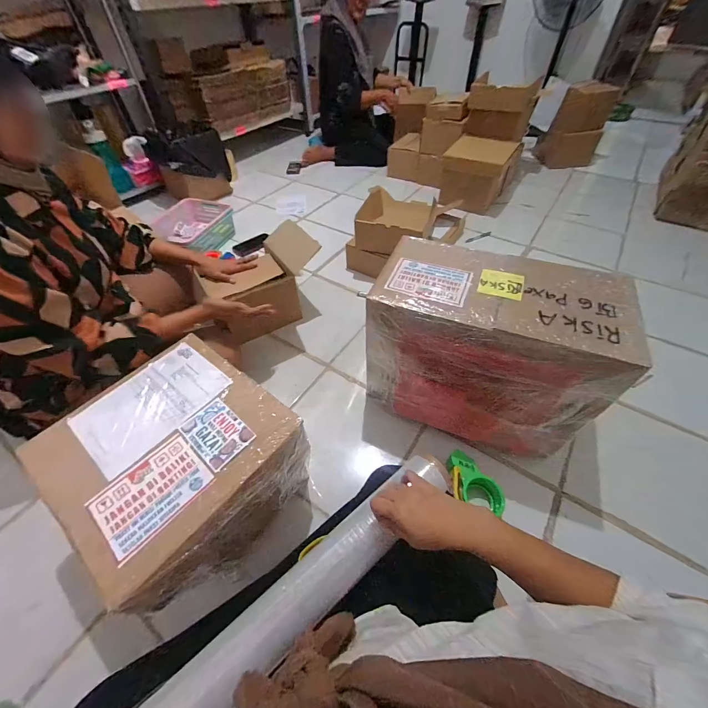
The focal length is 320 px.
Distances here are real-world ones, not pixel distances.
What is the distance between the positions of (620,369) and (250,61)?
92.92 inches

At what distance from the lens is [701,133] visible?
122.9 cm

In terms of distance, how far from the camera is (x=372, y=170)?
6.127 feet

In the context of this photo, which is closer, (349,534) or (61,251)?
(349,534)

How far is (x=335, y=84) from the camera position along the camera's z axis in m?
1.739

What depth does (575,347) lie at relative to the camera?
48.4cm

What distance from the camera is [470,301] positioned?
1.826 feet

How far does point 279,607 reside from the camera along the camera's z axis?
401 millimetres

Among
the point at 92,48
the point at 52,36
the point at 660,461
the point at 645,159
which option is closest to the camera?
the point at 660,461

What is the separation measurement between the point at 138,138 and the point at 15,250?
130.6cm

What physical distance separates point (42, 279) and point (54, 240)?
0.125 meters

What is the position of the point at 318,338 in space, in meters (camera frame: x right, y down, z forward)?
(-0.111, -0.049, 0.980)

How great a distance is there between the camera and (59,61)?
120.6cm

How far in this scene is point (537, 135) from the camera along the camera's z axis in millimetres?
1774

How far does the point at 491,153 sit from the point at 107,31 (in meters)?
1.902

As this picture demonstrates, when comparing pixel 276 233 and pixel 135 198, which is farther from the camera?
pixel 135 198

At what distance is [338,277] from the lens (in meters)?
1.180

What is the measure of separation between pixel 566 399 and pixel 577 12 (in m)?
2.566

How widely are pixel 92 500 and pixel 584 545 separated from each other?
0.889 m

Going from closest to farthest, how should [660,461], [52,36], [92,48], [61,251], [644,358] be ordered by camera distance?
[644,358]
[61,251]
[660,461]
[52,36]
[92,48]

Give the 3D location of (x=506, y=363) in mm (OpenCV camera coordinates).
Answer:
(261, 17, 538)

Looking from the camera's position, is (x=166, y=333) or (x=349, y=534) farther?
(x=166, y=333)

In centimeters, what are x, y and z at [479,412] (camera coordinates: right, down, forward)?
(25.9, 12.1, 65.0)
